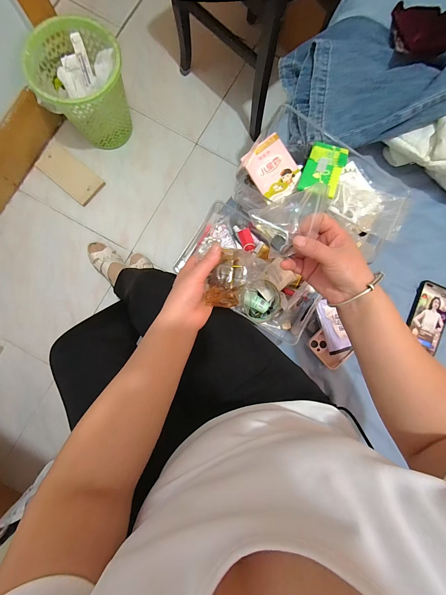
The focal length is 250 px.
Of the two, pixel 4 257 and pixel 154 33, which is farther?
pixel 154 33

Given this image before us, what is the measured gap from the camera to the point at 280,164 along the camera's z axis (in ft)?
1.302

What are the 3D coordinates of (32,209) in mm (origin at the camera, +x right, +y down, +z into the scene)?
(-718, -332, 952)

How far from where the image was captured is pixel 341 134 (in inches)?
20.24

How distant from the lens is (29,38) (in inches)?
29.62

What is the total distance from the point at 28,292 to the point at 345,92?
1.139m

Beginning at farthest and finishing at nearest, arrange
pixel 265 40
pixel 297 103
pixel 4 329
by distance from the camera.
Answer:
1. pixel 4 329
2. pixel 265 40
3. pixel 297 103

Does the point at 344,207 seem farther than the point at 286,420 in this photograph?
Yes

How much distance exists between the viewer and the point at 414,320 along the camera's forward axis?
52.5 centimetres

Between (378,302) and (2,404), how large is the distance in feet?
3.909

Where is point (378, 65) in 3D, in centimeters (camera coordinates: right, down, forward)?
(32.4, -48.3, 52.5)

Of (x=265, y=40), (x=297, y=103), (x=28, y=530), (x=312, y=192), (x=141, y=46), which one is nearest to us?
(x=28, y=530)

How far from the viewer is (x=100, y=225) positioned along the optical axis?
37.98 inches

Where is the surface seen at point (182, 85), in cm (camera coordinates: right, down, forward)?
(-16.7, -87.2, 103.7)

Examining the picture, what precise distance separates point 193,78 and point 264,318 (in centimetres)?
111.6

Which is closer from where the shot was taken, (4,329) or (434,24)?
(434,24)

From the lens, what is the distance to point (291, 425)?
276 millimetres

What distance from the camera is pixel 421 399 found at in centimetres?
27.2

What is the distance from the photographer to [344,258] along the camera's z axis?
30.0cm

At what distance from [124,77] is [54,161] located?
440 millimetres

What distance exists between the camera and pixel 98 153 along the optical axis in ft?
3.283

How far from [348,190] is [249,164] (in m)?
0.161

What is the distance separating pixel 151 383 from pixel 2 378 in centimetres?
94.5
